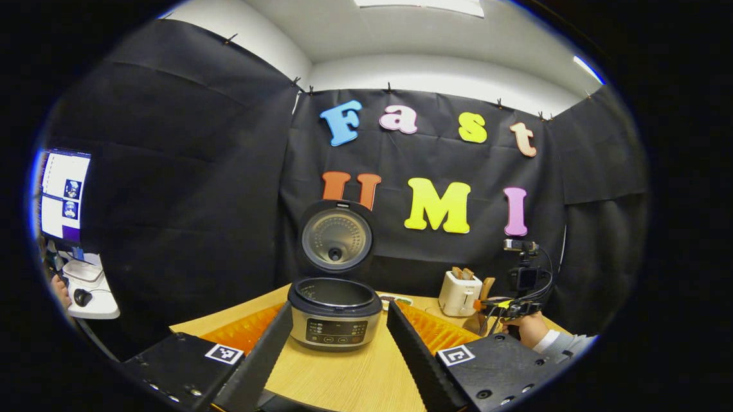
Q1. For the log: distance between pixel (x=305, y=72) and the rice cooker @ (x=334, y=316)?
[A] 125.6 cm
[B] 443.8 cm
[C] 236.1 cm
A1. C

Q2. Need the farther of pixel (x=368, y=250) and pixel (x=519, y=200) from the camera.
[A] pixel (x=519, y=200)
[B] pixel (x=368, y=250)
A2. A

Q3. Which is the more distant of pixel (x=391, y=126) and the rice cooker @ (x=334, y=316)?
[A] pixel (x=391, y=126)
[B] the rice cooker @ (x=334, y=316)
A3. A

